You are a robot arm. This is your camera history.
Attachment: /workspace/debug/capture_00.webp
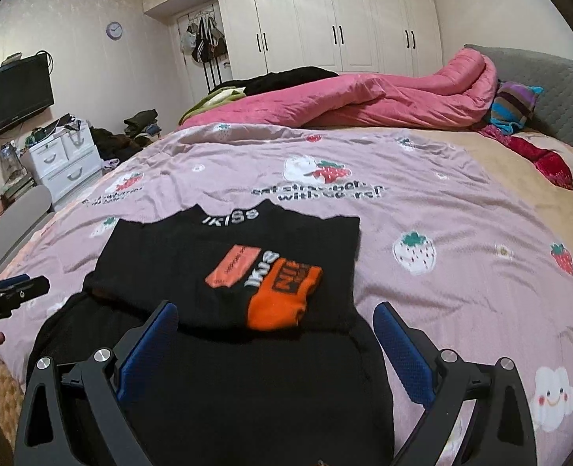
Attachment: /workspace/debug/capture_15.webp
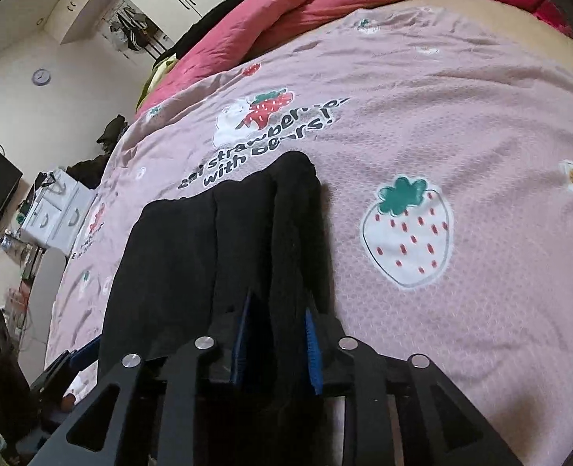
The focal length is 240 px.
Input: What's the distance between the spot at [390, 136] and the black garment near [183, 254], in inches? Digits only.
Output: 7.4
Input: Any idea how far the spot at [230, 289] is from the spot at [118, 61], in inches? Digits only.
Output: 147.3
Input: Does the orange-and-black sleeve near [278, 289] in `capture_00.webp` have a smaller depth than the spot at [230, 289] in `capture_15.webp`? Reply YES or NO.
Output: NO
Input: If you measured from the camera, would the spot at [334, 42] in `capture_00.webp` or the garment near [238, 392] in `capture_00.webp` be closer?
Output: garment near [238, 392] in `capture_00.webp`
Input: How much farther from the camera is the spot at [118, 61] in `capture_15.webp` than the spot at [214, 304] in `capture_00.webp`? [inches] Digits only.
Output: 71.1
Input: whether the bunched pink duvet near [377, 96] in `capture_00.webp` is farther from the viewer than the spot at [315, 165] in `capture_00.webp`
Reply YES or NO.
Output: YES
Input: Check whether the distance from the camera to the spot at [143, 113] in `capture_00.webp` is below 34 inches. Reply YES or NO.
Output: NO
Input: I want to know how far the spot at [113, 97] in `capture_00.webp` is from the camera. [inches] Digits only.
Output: 65.9
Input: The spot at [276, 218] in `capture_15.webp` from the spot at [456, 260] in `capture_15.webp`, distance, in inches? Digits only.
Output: 4.3
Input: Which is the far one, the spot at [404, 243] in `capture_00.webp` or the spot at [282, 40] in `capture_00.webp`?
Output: spot at [282, 40] in `capture_00.webp`
